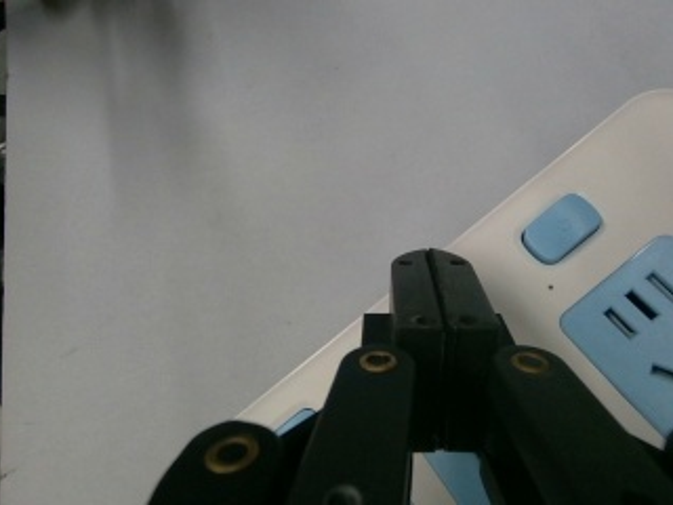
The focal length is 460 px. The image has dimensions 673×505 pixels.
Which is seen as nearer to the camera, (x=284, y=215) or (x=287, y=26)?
(x=284, y=215)

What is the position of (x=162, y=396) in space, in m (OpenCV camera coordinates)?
(-0.059, 0.050, 0.164)

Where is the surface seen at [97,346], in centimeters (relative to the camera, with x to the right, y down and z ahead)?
(-8.9, 3.5, 18.1)

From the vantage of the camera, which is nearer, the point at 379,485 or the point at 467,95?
the point at 379,485

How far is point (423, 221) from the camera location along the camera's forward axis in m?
0.152

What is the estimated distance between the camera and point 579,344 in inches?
3.83

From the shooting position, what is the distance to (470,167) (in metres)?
0.153

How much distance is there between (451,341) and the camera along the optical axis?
7.2cm

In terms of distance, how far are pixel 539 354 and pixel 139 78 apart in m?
0.227

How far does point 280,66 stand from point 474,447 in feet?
0.578

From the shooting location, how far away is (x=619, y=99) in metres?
0.143

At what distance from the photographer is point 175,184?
0.197 m

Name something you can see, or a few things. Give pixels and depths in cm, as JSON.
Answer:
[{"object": "blue button", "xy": [562, 226], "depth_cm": 10.7}]

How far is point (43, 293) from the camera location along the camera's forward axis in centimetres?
20.0

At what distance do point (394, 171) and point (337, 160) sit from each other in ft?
0.076

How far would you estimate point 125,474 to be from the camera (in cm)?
15.8

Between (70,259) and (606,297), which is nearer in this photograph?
(606,297)

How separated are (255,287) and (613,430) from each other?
0.428 ft
